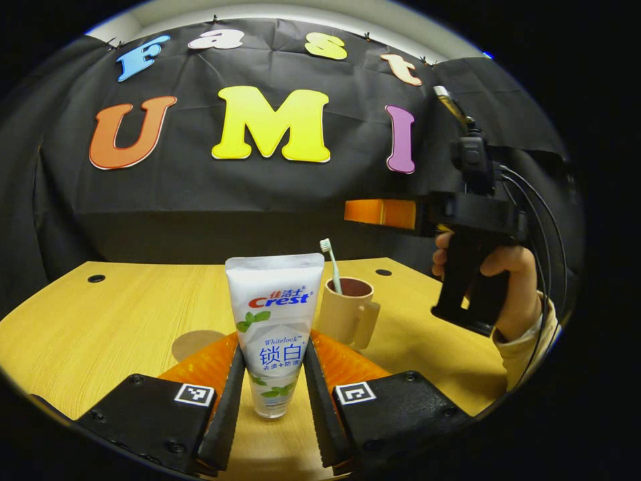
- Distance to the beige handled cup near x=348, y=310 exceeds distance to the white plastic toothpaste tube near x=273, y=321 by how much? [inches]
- approx. 6.6 in
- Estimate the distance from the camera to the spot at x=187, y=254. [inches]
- approx. 19.6 in
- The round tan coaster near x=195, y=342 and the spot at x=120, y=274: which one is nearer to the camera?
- the round tan coaster near x=195, y=342
